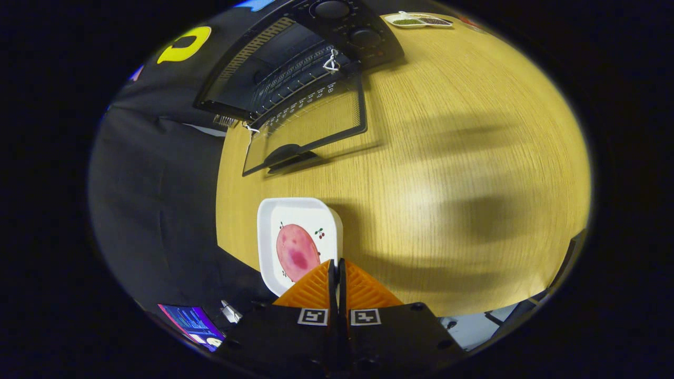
> Is it more than 230 mm from the camera to point (433, 241)? (yes/no)
No.
> For this image, determine the depth of point (345, 252). I need it in mm. Just the number.
207
> Am I right that point (217, 155) is closer to the camera than point (459, 258), or not? (yes/no)
No.
> point (422, 95) further from lens than point (481, 239)
(yes/no)
Yes.
> Point (446, 275) — depth in mm? Just the number.
135
> What is the true 3D distance from point (459, 258) to point (217, 155) in mm? Just the number.
1233
> What is the true 3D distance from point (446, 275) to point (481, 239) in mm? Just the number.
54
